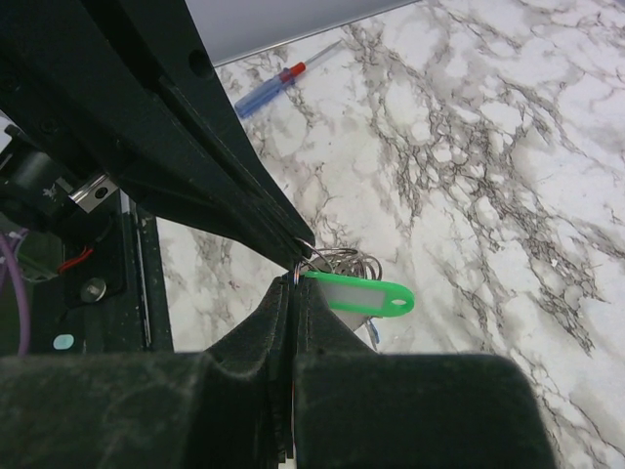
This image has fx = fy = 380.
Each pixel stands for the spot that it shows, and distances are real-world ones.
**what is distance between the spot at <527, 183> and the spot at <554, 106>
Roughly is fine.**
13 centimeters

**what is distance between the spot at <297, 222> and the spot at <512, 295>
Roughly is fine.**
31 centimeters

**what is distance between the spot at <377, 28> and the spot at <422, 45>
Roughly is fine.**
8 centimeters

